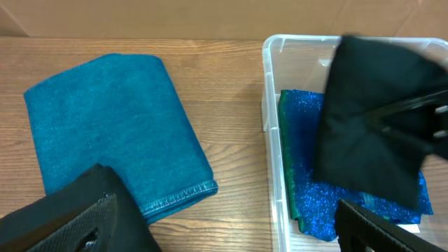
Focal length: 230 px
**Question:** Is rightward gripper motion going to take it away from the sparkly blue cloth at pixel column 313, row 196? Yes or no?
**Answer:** No

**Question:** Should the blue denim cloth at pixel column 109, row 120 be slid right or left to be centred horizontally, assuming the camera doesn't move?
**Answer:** Right

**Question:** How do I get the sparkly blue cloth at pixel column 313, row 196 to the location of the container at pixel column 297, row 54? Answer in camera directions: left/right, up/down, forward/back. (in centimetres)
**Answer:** 1.2 centimetres left, then 20.9 centimetres up, then 3.0 centimetres forward

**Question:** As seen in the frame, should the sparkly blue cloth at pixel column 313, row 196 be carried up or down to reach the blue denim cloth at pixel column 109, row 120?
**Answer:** Up

